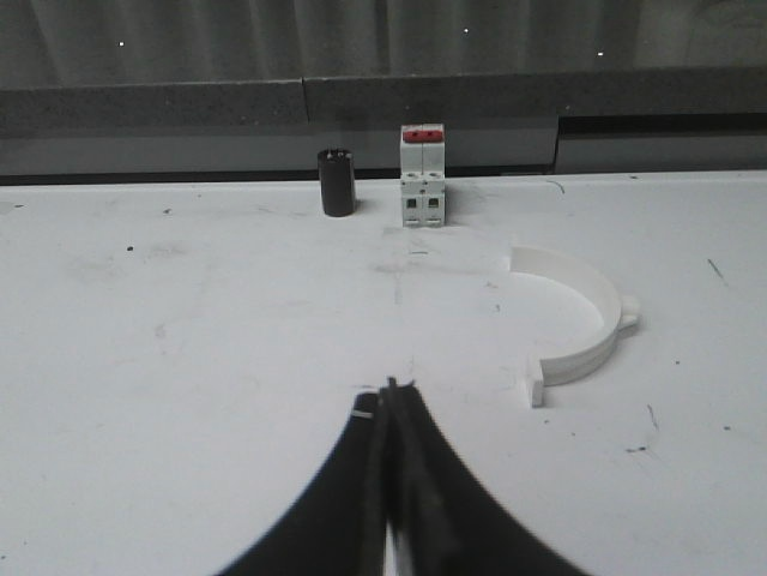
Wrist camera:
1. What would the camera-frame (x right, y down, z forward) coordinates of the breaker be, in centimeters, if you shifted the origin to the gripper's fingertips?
(3.1, -13.5, 35.1)
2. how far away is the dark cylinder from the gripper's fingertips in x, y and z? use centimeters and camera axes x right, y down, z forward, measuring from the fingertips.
(-4.1, -12.4, 37.2)
